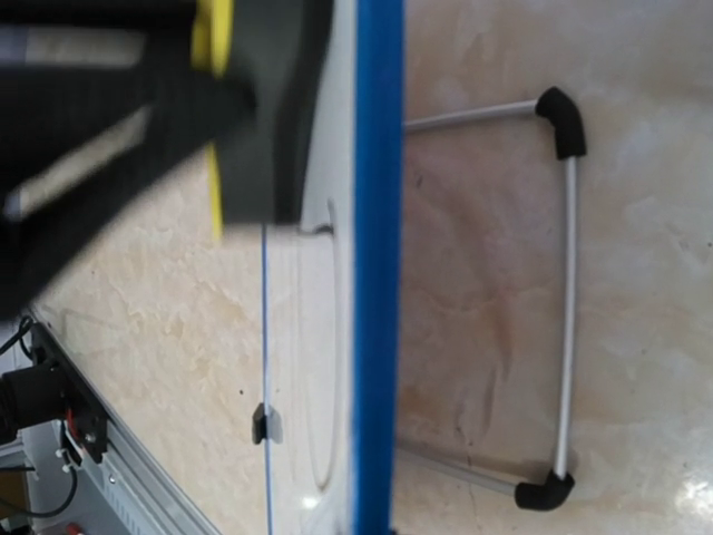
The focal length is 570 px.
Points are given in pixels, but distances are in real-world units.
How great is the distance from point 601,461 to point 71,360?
0.545m

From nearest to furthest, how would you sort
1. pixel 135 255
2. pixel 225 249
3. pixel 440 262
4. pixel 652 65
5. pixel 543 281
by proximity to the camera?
pixel 652 65 → pixel 543 281 → pixel 440 262 → pixel 225 249 → pixel 135 255

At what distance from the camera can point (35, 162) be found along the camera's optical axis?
0.087 meters

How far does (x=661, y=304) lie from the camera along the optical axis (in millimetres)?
177

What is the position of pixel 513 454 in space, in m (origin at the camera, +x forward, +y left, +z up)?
(0.224, -0.067, -0.077)

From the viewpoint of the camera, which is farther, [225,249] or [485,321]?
[225,249]

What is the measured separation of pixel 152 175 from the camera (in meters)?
0.105

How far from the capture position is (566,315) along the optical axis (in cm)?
20.1

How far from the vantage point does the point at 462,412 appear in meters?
0.238

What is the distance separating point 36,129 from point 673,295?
0.184 m

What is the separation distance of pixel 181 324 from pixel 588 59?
1.023 feet

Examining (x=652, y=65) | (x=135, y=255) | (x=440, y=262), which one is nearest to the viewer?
(x=652, y=65)

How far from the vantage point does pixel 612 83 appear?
17.7 centimetres

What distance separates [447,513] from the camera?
0.251m

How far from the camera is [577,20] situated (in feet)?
0.595

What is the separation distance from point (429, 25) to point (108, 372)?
42.8 centimetres

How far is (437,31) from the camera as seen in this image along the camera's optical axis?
0.723ft

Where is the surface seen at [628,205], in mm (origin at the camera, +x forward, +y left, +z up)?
(180, -94, 21)

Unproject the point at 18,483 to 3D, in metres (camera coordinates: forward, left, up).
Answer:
(0.853, 0.568, -0.368)

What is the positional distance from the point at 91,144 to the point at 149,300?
1.143 ft

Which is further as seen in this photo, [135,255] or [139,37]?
[135,255]

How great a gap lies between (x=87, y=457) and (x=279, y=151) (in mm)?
592

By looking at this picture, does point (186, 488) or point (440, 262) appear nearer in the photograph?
point (440, 262)
